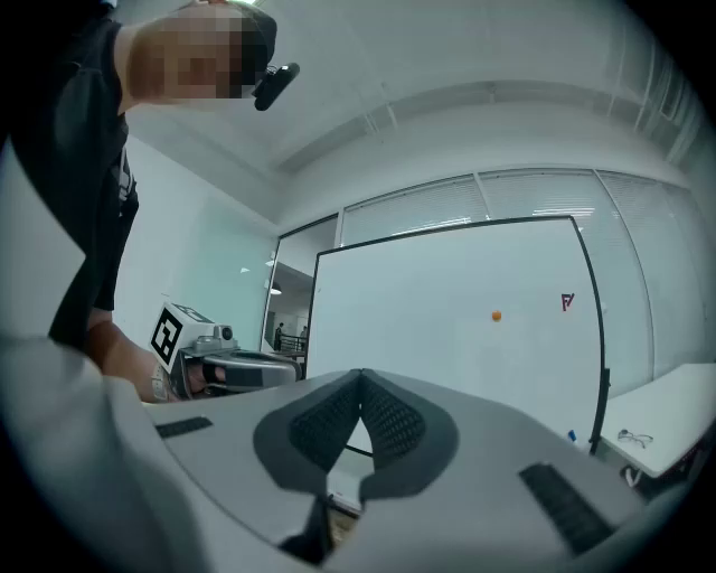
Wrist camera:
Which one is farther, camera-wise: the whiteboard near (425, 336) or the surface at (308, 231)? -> surface at (308, 231)
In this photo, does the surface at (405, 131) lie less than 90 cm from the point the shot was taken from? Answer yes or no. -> no
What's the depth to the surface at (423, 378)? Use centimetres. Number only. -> 50.3
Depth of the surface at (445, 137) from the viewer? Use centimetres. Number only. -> 115.5
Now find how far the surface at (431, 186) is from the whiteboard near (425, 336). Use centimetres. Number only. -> 113.7
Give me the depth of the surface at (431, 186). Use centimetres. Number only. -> 111.9
